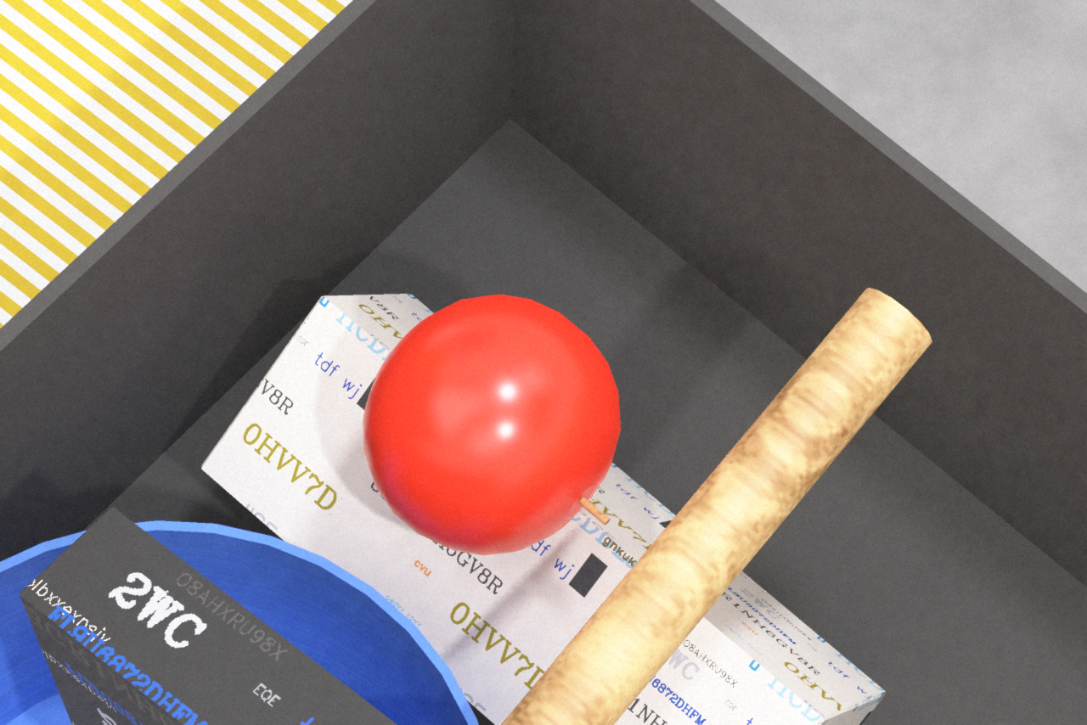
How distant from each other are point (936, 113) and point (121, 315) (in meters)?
1.287

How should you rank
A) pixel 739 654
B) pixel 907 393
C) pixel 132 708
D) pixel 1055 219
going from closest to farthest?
pixel 132 708, pixel 739 654, pixel 907 393, pixel 1055 219

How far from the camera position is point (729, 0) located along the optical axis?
7.846 feet

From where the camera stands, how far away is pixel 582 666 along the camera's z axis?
1048mm

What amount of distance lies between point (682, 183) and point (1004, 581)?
0.171 metres

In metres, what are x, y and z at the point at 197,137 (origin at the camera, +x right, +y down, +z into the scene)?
(-0.121, -0.079, 1.305)

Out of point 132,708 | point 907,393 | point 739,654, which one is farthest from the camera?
point 907,393

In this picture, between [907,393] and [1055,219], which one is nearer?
[907,393]

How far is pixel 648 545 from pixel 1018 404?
12.7 centimetres

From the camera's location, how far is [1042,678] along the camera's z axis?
4.027 ft

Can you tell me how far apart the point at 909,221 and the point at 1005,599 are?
16.3cm

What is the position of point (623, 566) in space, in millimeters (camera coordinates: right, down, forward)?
(25, 62, 1137)

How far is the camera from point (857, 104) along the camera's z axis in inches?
93.02

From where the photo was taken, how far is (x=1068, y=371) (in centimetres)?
113.4

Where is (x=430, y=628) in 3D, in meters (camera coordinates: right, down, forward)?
(-0.035, 0.083, 1.160)

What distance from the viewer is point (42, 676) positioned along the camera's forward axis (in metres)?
1.194

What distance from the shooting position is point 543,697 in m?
1.048

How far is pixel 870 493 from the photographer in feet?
4.111

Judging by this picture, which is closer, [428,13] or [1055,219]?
[428,13]

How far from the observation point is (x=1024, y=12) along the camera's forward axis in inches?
94.23

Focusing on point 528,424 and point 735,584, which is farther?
point 735,584

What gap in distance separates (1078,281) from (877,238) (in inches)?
46.24

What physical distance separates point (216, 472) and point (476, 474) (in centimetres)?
13.8
